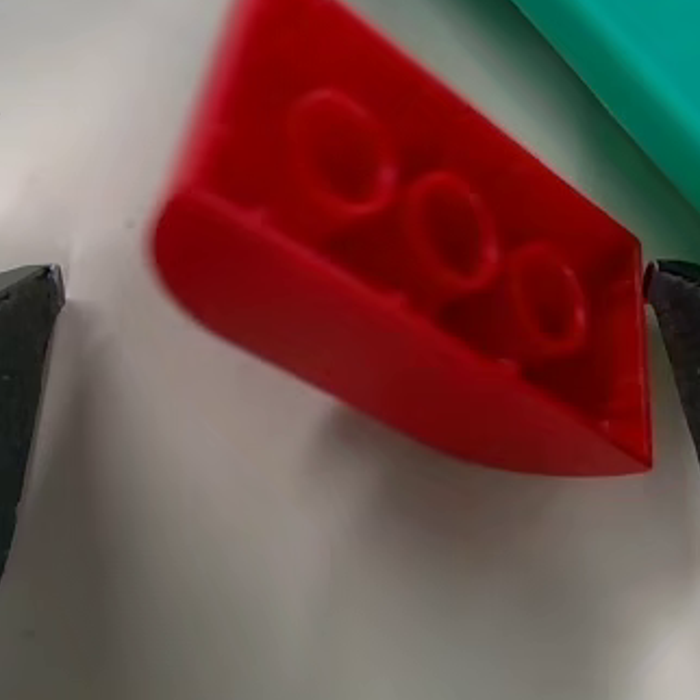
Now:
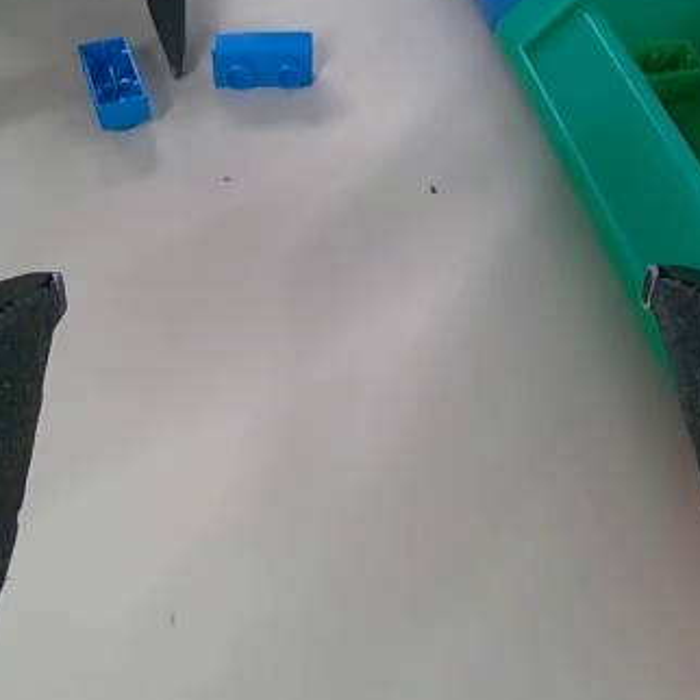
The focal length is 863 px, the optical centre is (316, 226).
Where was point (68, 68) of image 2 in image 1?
out of view
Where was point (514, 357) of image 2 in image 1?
hidden
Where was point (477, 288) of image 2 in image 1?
hidden
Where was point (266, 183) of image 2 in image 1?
out of view
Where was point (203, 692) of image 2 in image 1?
out of view
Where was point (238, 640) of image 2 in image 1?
out of view
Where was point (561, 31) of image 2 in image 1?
out of view
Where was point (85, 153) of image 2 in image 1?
out of view
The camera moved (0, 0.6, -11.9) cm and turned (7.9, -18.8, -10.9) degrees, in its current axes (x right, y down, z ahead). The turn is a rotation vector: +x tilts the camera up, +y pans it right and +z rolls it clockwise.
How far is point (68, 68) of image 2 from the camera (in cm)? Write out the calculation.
Match in image 1: out of view, so can't triangulate
Depth ≈ 27.7 cm
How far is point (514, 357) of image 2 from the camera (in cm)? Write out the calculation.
Match in image 1: hidden, so can't triangulate
Depth ≈ 21.3 cm
